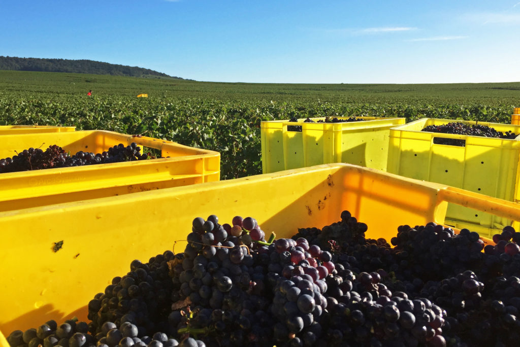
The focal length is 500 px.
In camera coordinates, the yellow plastic crate at (x=326, y=143) has a depth of 195cm.
The crate handle slot at (x=450, y=141) appears at a camera distance of 176cm.
As far as I can tell, point (x=11, y=181) is 121cm from the camera.
As far as I can tell, point (x=160, y=196) is 110cm from the camera.
